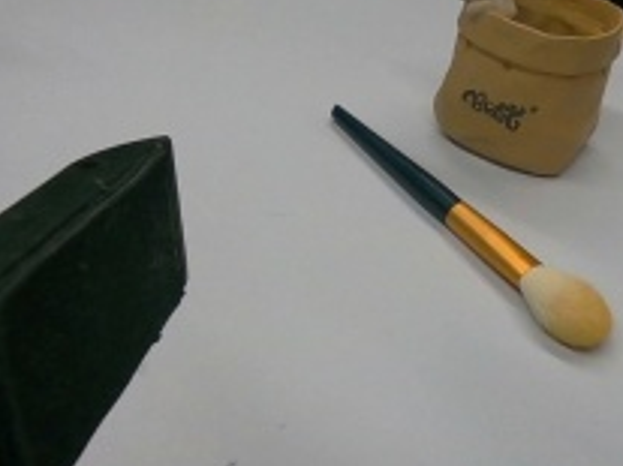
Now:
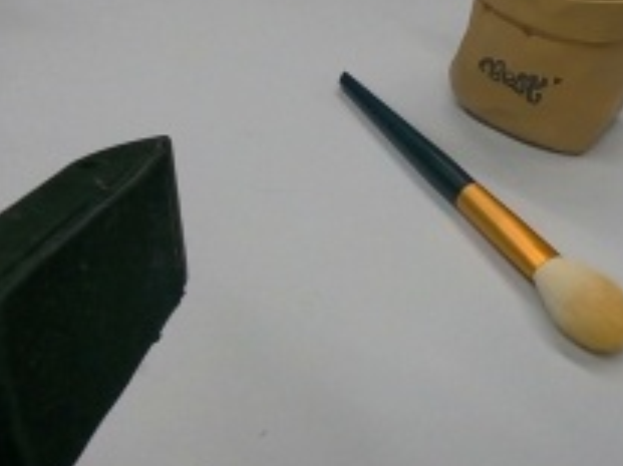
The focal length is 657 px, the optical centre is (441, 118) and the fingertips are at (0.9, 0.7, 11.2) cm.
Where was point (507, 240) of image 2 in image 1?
[493, 252]
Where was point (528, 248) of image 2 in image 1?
[513, 258]
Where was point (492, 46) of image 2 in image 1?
[473, 79]
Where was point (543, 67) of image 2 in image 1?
[521, 98]
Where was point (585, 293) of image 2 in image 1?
[567, 296]
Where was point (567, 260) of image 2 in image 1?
[549, 268]
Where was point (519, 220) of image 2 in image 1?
[504, 235]
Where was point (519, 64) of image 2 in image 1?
[499, 95]
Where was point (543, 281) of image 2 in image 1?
[528, 286]
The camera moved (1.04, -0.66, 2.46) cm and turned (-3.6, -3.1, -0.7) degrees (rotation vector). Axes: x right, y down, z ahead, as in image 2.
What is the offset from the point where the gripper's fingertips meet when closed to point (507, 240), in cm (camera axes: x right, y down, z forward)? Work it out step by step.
Match in image 1: (493, 252)
Lens distortion: small
With the camera's turn undone = (493, 252) rotated by (3.6, 3.1, 0.7) degrees = (527, 211)
Disparity in y = 211 - 240 = -29 px
Pixels from centre = 211 - 118 = 93 px
Depth = (focal length · move down - pixels from centre · move ahead) / disparity = (657 · (-0.66) - 93 · 2.46) / (-29) = (-433.62 - 228.78) / (-29) = -662.4 / (-29) = 22.8 cm
Right of the camera = (x - centre x) · depth / focal length = (507 - 441) · 22.8 / 657 = 2.3 cm
Down from the camera = (y - centre y) · depth / focal length = (240 - 118) · 22.8 / 657 = 4.2 cm
Offset = (right, down, depth) - fingertips = (2.3, 4.2, 22.8) - (0.9, 0.7, 11.2) = (1.4, 3.5, 11.6) cm
Would the fingertips close on that exact spot? no
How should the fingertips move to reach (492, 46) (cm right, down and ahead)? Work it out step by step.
Match in image 1: (473, 79)
Lens distortion: small
With the camera's turn undone = (473, 79) rotated by (3.6, 3.1, 0.7) degrees = (510, 38)
Disparity in x = 510 - 492 = 18 px
Pixels from centre = 510 - 441 = 69 px
Depth = (focal length · move right - pixels from centre · move ahead) / disparity = (657 · 1.04 - 69 · 2.46) / 18 = (683.28 - 169.74) / 18 = 513.54 / 18 = 28.5 cm
Right of the camera = (x - centre x) · depth / focal length = (492 - 441) · 28.5 / 657 = 2.2 cm
Down from the camera = (y - centre y) · depth / focal length = (46 - 118) · 28.5 / 657 = -3.1 cm
Offset = (right, down, depth) - fingertips = (2.2, -3.1, 28.5) - (0.9, 0.7, 11.2) = (1.3, -3.8, 17.3) cm
Would the fingertips close on that exact spot? no
